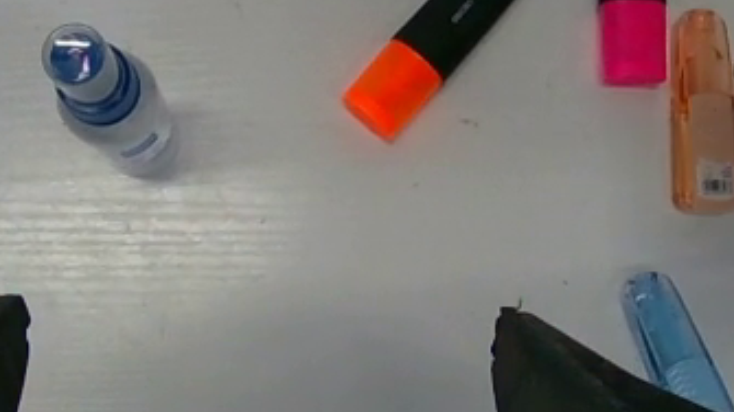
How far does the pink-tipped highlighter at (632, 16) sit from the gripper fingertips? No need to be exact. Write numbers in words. Two hundred sixty-three millimetres
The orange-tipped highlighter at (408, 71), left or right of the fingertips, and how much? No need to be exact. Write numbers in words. Fifty-one millimetres to the right
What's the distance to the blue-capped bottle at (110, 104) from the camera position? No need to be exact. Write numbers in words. Two hundred forty-three millimetres
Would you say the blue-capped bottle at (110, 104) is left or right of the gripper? Left
